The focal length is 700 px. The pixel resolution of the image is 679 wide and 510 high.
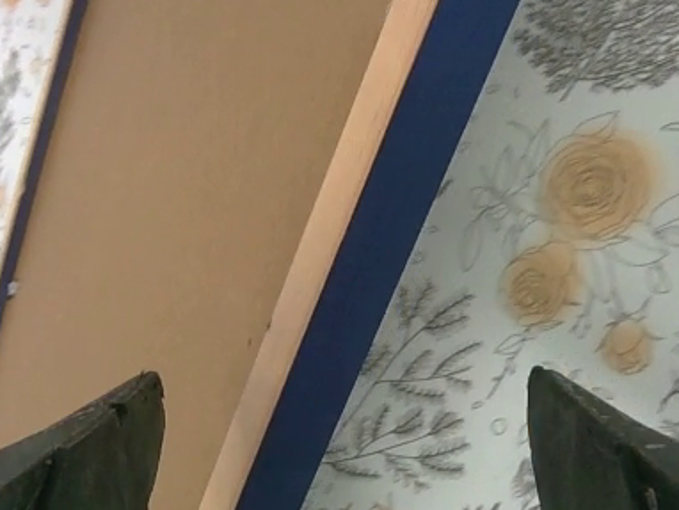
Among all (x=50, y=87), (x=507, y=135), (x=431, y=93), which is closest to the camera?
(x=431, y=93)

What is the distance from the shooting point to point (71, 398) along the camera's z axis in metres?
0.30

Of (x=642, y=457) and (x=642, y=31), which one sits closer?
(x=642, y=457)

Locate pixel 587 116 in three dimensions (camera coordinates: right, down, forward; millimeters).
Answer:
(89, -50, 252)

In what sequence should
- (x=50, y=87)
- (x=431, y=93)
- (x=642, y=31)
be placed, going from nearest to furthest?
(x=431, y=93) < (x=642, y=31) < (x=50, y=87)

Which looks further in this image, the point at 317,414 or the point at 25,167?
the point at 25,167

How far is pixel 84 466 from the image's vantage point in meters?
0.10

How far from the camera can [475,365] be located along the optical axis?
0.890 feet

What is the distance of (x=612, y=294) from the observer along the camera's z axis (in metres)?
0.24

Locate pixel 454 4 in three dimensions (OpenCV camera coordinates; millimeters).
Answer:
(22, -49, 139)

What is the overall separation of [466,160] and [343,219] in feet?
0.48

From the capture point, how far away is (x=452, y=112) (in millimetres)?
146

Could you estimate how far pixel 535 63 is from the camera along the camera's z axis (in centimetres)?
26.4

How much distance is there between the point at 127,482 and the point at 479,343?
0.576 feet

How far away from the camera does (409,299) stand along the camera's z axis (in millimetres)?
290

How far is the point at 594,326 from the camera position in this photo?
24.6cm

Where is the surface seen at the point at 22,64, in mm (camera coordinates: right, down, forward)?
(-206, -123, 462)

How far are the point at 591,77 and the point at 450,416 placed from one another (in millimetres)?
139

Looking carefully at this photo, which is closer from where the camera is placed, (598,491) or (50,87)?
(598,491)

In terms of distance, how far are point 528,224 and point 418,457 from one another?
0.10 meters

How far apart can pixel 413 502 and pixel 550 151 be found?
15.1cm

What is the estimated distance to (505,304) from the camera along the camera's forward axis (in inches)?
10.47

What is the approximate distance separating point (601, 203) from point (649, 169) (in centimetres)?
1.9
